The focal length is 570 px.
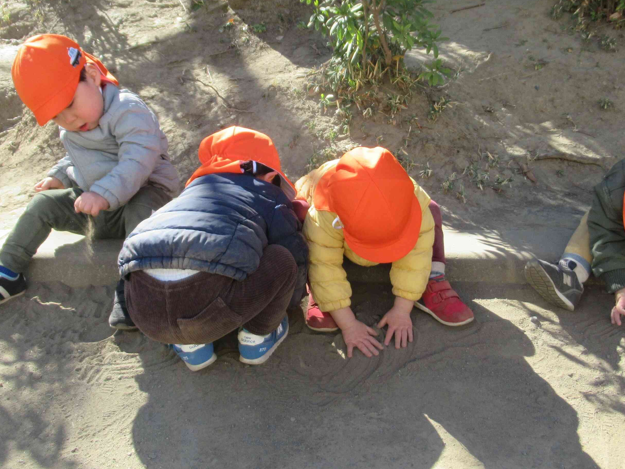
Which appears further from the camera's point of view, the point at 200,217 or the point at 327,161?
the point at 327,161

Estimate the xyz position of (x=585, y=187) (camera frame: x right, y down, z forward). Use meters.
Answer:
(1.63, -0.28, 3.40)

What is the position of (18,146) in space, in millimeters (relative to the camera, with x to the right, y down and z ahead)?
(-2048, -617, 4037)

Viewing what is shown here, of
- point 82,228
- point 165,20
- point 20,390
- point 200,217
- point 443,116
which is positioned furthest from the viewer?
point 165,20

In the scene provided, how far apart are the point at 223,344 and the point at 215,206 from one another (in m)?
0.74

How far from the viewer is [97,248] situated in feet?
9.48

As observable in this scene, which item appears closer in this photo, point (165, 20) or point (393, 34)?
point (393, 34)

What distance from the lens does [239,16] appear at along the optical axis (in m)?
4.65

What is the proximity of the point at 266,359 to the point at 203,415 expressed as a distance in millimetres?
347

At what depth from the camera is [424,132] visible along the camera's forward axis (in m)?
3.61

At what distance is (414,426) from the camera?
6.89 feet

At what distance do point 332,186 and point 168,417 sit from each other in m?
1.09

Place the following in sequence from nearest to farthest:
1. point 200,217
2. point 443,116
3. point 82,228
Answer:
point 200,217, point 82,228, point 443,116

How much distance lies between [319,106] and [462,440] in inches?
94.4

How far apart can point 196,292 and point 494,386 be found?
4.00ft

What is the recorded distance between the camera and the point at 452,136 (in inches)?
142

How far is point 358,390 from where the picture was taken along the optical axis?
226 centimetres

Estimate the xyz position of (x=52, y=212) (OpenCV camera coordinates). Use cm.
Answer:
(-127, -11, 283)

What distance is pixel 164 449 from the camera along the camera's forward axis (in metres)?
2.08

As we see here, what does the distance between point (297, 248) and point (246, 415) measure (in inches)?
26.1

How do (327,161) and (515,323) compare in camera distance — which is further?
(327,161)

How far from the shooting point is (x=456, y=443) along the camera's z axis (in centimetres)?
202

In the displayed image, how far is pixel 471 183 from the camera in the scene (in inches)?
134
